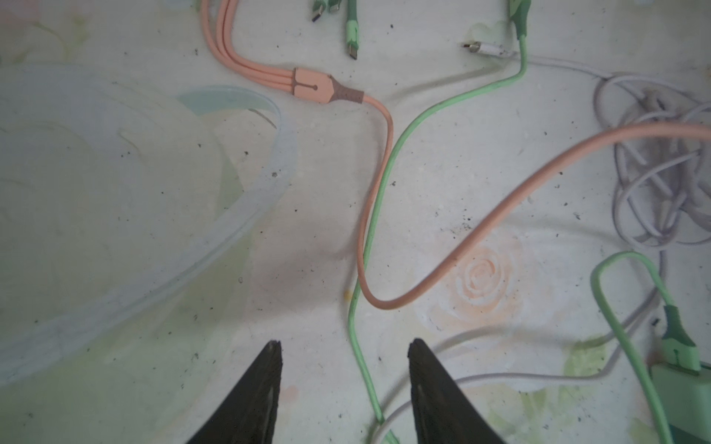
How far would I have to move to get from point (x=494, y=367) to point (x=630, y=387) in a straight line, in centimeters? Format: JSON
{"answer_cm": 10.5}
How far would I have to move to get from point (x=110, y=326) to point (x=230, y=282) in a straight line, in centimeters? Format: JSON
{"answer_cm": 5.9}
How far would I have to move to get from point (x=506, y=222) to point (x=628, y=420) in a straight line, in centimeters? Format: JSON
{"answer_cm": 15.0}
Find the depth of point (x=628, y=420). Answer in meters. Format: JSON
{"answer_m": 0.169}
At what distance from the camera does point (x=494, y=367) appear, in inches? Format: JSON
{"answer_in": 6.2}
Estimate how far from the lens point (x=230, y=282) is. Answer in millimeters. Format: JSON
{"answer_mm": 136}
